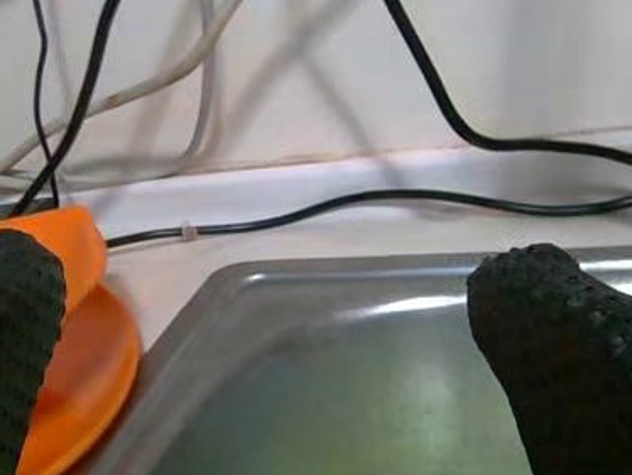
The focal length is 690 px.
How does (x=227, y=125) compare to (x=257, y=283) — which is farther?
(x=227, y=125)

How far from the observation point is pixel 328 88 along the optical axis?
0.407m

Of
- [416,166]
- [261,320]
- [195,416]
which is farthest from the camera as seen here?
[416,166]

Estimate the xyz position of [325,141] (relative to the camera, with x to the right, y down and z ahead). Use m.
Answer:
(0.005, -0.060, 0.421)

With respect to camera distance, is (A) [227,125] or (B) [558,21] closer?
(B) [558,21]

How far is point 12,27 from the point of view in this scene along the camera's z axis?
43.3 cm

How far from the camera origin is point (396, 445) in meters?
0.330

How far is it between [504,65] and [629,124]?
7.2 cm

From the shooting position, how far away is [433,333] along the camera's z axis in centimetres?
32.0

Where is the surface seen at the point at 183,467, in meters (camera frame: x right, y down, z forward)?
(-0.051, 0.088, 0.257)

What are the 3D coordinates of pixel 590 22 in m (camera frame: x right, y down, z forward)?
(0.140, -0.111, 0.363)

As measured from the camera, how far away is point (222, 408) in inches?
11.17

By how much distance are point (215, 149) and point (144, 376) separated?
0.623ft

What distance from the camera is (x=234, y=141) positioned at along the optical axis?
0.433m

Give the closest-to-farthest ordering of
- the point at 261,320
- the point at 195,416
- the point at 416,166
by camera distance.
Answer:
the point at 195,416 < the point at 261,320 < the point at 416,166

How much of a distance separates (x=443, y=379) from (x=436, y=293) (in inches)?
1.60

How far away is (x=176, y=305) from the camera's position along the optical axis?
35.7 cm

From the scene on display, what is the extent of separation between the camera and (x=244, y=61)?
408 mm

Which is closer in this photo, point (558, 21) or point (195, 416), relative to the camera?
point (195, 416)

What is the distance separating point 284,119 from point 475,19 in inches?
4.86

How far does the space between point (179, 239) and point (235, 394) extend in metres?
0.168

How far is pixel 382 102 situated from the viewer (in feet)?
1.323

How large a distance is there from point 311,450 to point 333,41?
22.7 centimetres
